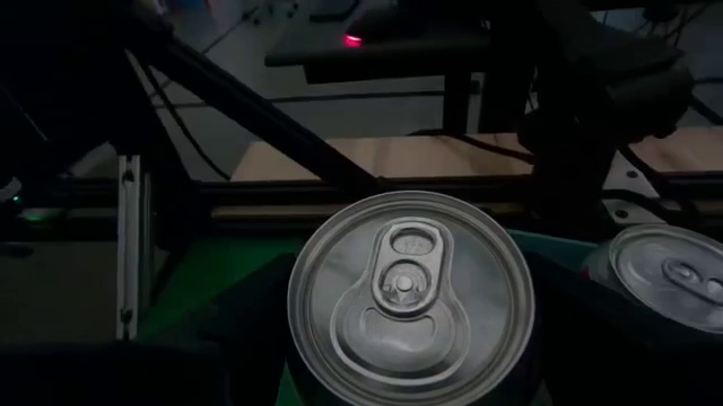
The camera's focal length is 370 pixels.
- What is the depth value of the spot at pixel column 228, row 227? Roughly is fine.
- 37 centimetres
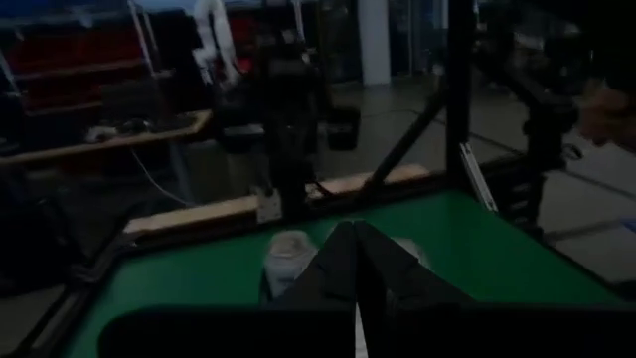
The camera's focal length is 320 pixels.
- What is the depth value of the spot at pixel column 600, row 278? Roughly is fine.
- 43 centimetres
